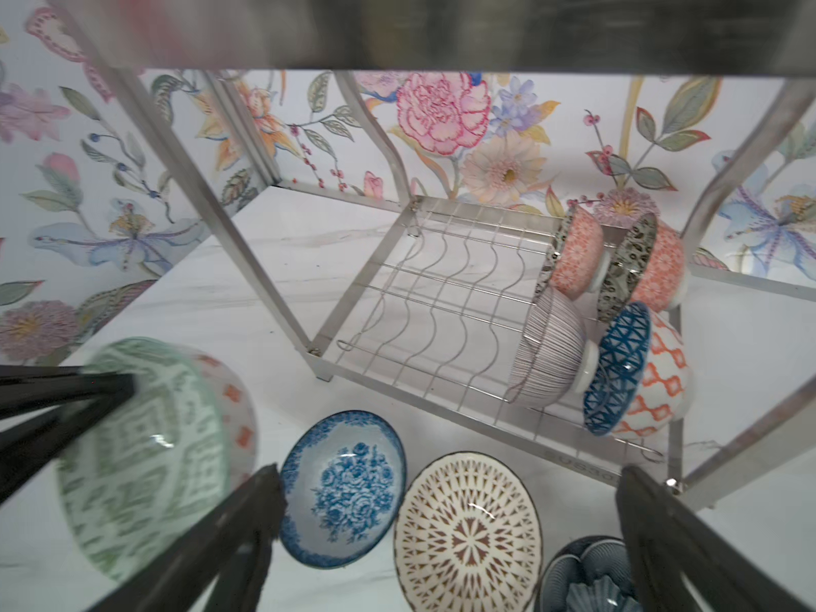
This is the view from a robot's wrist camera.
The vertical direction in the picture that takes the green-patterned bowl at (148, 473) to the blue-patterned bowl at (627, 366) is up.
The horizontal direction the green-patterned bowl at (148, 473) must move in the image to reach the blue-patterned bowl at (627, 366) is right.
